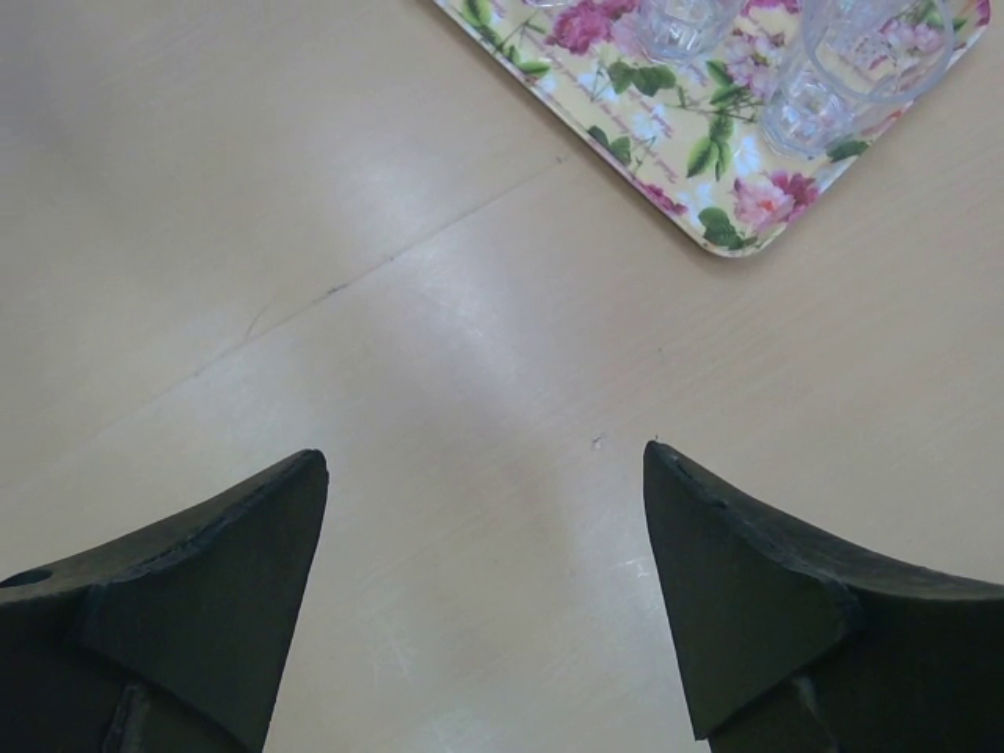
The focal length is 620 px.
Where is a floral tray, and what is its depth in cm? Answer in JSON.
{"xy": [675, 126], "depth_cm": 33.3}
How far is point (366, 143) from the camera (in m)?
0.34
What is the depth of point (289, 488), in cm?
12.4
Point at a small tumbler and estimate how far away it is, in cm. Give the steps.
Position in the image: (678, 30)
Edges: (639, 30), (728, 30)
Size in pixels = 728 - 639 = 89 px
Real size ≈ 4.9 cm
Distance = focal length · real size / size in pixels = 620 · 4.9 / 89 = 34.1 cm
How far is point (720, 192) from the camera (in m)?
0.33
